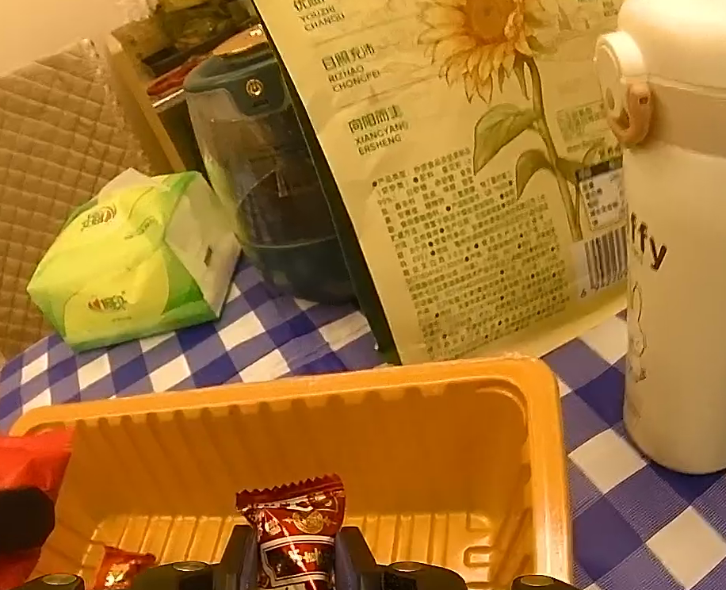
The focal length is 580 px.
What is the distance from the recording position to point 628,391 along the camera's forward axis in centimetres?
23.3

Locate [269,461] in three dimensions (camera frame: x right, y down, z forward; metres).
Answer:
(-0.040, 0.071, 0.246)

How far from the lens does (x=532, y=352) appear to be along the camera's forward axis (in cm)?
29.8

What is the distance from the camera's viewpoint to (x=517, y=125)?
0.874 feet

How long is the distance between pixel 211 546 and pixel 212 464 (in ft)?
0.140

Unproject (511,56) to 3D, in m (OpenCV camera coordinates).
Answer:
(0.071, -0.114, 0.260)

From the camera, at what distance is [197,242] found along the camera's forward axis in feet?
1.293

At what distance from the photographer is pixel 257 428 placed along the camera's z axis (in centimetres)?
23.9

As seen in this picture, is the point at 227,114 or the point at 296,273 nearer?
the point at 227,114

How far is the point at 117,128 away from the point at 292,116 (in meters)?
0.698

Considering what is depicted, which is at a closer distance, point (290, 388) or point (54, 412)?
point (290, 388)

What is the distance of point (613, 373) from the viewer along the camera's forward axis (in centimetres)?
27.5

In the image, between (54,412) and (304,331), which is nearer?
(54,412)

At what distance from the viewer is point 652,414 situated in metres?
0.218

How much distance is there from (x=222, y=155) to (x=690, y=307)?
0.248m

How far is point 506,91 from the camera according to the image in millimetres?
262

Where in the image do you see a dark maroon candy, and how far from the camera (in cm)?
(298, 549), 12.7 cm

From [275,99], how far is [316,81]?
5.4 cm
